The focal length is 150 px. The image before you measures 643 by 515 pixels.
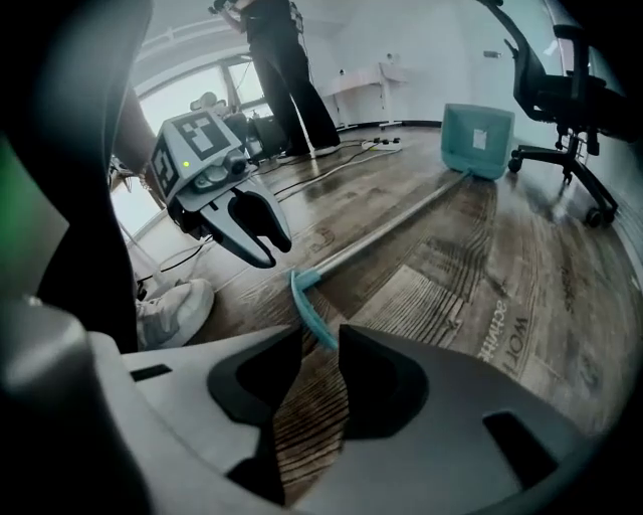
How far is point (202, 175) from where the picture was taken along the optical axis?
124mm

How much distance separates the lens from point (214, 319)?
20.9 cm

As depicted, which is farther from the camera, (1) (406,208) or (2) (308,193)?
(2) (308,193)

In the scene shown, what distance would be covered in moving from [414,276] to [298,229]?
0.789 feet

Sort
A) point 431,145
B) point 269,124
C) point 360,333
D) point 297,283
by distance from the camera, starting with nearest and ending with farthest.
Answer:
point 360,333, point 297,283, point 431,145, point 269,124

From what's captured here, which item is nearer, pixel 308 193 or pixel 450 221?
pixel 450 221

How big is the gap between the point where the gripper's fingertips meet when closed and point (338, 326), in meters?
0.071

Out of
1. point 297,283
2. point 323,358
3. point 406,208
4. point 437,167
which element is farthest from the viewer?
point 437,167

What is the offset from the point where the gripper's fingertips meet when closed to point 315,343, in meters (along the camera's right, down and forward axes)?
(0.001, 0.049, 0.050)

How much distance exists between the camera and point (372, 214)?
0.992 ft

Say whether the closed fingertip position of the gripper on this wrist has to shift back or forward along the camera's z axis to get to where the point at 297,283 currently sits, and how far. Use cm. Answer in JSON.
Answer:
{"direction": "forward", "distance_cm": 9.3}

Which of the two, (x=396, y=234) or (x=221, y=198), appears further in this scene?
(x=396, y=234)

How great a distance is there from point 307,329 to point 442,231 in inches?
10.46

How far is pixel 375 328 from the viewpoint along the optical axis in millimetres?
152

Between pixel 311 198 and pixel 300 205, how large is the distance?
0.043m

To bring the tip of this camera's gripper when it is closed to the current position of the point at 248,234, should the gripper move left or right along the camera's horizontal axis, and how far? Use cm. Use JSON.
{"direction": "left", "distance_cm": 7.5}

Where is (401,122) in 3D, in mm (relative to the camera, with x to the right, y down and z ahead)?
(1293, -2120, 1802)

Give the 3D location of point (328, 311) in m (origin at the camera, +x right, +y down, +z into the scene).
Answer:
(0.009, 0.072, 0.182)

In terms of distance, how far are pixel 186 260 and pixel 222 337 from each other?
0.361m

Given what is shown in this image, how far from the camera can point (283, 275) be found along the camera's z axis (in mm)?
244

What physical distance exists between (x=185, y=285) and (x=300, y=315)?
218mm

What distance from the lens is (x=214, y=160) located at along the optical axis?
120 millimetres

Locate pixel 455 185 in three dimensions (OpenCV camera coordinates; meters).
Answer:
(0.374, -0.190, 0.317)

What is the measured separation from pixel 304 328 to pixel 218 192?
187 millimetres

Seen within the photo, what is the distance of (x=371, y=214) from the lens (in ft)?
0.995

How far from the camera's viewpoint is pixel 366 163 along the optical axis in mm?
584

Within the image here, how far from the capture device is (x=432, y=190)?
1.059 feet
